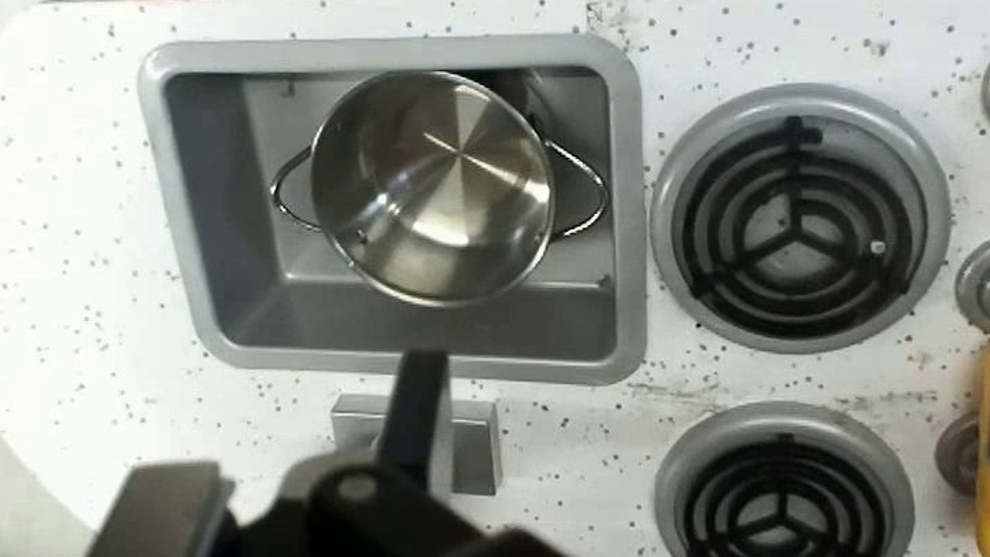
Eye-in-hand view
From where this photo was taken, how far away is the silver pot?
approximately 20.6 inches
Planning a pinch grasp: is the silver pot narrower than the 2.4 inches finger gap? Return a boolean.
false
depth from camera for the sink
approximately 22.5 inches
